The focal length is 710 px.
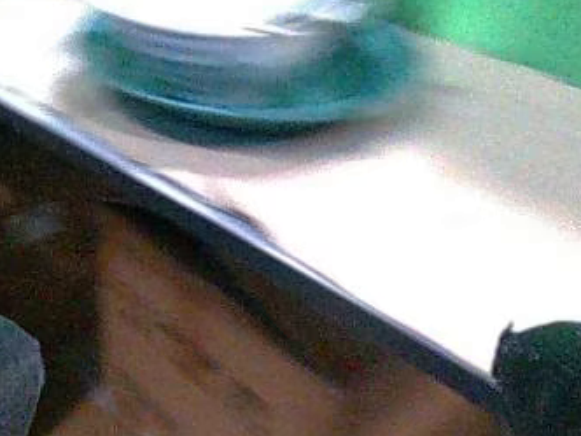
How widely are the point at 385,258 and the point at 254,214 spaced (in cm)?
6.6

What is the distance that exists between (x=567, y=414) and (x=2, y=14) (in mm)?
586

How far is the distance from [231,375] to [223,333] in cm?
4.4

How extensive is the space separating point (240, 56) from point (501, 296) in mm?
188

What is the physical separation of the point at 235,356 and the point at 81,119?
274 millimetres

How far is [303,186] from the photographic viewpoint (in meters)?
0.378

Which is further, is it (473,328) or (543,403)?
(473,328)

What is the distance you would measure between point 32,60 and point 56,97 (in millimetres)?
67

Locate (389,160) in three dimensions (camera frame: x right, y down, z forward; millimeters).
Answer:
(55, -31, 416)

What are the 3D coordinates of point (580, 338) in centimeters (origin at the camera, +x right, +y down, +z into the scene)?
(3.4, 1.5, 8.7)

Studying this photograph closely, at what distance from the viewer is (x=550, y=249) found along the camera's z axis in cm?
35.8

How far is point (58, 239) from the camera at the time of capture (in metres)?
1.012

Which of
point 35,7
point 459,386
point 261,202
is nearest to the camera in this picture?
point 459,386

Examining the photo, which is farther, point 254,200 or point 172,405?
point 172,405

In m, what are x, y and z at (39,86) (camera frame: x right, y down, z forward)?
(-0.162, -0.084, 0.458)

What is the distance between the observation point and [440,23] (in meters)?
0.597

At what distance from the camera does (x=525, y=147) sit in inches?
17.69

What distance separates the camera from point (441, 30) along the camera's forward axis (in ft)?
1.960

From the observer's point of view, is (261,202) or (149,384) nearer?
(261,202)

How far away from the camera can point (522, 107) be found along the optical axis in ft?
1.635

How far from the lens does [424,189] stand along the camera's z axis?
39.2 cm

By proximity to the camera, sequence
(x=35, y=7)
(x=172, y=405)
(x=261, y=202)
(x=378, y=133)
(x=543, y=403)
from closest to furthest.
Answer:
(x=543, y=403), (x=261, y=202), (x=378, y=133), (x=35, y=7), (x=172, y=405)

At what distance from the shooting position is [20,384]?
0.089m
